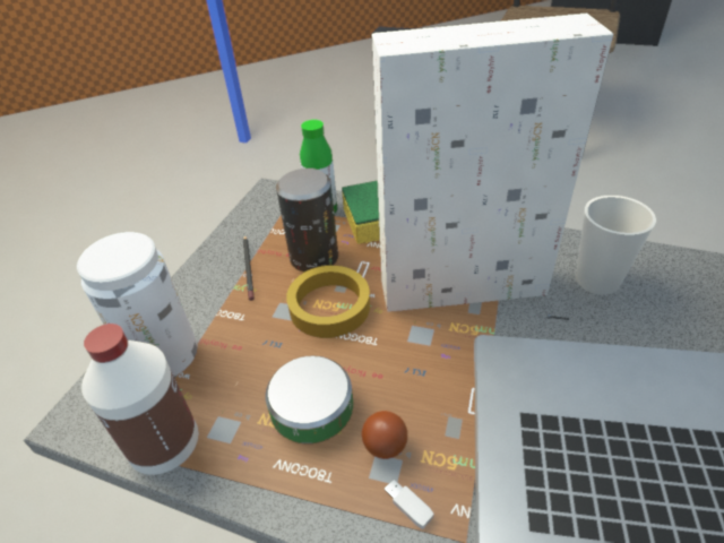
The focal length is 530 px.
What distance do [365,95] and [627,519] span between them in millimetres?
2610

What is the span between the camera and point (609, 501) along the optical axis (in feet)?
1.466

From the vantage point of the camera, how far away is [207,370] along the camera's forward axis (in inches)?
23.06

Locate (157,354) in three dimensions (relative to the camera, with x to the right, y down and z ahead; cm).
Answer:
(-17.6, 7.1, 45.8)

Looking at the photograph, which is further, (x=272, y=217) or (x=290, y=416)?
(x=272, y=217)

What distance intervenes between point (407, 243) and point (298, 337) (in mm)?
168

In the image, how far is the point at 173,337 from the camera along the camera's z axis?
54.9cm

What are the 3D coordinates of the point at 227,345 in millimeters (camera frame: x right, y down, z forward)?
(-154, 85, 611)

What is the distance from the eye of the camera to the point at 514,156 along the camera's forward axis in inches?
20.06

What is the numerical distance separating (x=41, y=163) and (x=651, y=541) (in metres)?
2.738

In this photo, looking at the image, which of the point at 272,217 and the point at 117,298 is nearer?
the point at 117,298

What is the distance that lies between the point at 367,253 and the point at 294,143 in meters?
1.852

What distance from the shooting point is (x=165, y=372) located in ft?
1.487

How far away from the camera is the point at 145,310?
1.664 feet

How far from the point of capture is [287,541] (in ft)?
1.475

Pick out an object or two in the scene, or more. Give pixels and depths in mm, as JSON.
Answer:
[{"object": "laptop", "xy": [649, 445], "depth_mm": 482}, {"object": "pencil", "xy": [248, 269], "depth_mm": 696}]

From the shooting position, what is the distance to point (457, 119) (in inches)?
18.82
